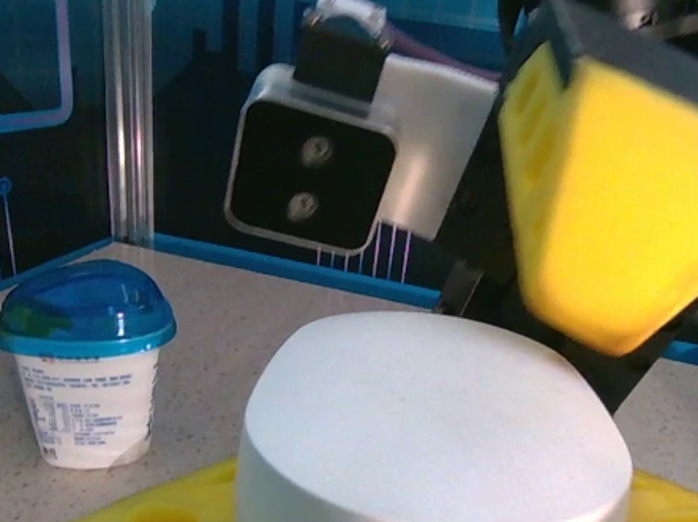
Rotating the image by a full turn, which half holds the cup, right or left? left
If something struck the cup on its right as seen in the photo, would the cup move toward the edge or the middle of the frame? the edge
